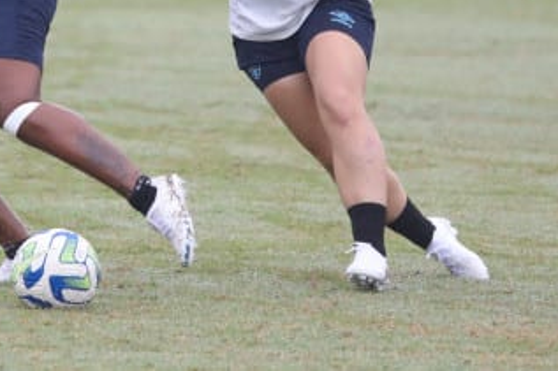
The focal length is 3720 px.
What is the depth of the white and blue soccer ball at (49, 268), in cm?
1058.6
